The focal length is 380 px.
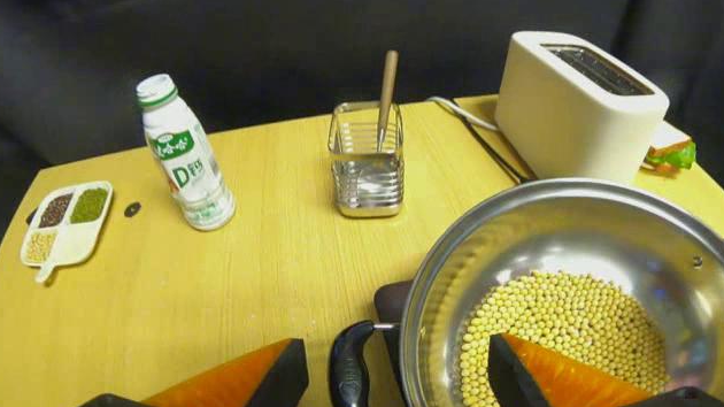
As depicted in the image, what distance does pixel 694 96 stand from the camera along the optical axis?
59.1 centimetres

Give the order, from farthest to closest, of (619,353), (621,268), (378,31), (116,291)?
(378,31)
(116,291)
(621,268)
(619,353)

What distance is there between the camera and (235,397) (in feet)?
0.322

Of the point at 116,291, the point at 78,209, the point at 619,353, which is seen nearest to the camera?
the point at 619,353

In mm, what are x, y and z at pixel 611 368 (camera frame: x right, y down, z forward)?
(185, 149, 206)

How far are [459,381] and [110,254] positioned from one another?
0.426 metres

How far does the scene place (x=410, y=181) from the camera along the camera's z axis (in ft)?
1.496

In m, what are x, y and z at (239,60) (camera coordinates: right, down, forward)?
(-0.215, -0.274, 0.565)

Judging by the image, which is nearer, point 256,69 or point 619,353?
point 619,353

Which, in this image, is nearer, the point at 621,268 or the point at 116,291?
the point at 621,268

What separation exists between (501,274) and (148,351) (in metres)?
0.345

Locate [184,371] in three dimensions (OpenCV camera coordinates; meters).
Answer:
(-0.171, 0.184, 0.288)

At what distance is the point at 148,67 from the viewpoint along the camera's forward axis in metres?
0.519

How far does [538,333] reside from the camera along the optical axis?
0.775ft

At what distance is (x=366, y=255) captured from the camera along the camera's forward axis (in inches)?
14.93

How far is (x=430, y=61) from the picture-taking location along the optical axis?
0.642 metres

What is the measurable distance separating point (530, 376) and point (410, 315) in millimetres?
92

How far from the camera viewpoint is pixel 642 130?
29.1 cm

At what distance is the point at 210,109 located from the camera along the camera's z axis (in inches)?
24.45

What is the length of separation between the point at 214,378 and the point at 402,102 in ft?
2.217

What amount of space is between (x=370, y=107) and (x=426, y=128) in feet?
0.477

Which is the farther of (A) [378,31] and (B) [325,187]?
(A) [378,31]

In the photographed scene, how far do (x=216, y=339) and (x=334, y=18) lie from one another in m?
0.559
